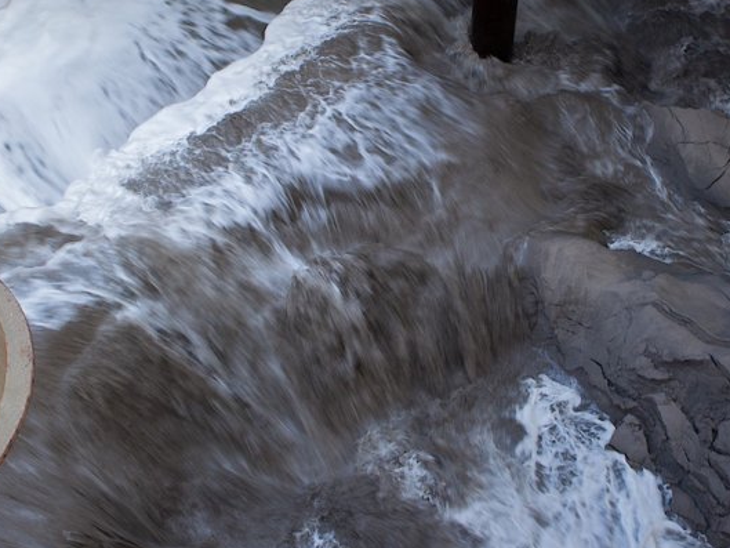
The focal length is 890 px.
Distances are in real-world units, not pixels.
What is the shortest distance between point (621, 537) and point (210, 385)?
1.73 metres

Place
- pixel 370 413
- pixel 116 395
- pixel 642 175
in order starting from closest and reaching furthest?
pixel 116 395 < pixel 370 413 < pixel 642 175

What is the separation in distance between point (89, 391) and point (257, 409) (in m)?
0.67

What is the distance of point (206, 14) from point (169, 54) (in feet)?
1.34

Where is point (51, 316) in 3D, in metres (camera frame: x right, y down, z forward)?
(-1.17, 0.16, 3.34)

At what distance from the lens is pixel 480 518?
11.6 ft

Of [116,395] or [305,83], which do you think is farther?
[305,83]

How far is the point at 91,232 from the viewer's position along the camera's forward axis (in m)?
3.69

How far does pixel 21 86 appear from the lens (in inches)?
168

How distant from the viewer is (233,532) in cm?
333

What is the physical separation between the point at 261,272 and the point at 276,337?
0.30 metres

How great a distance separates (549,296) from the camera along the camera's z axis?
13.0 feet

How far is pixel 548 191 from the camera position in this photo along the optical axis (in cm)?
439

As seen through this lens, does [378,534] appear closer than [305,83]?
Yes

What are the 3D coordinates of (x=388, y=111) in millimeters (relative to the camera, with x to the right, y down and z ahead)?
(117, -807, 4413)

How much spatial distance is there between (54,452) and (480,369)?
1.85m

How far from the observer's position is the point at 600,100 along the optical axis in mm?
4969

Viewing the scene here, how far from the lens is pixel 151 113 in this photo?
4.33m

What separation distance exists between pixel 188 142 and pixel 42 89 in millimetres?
804

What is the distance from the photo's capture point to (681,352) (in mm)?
3661

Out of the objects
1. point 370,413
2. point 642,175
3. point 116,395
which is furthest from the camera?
point 642,175

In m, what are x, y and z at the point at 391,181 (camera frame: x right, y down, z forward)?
(0.12, -0.43, 4.17)
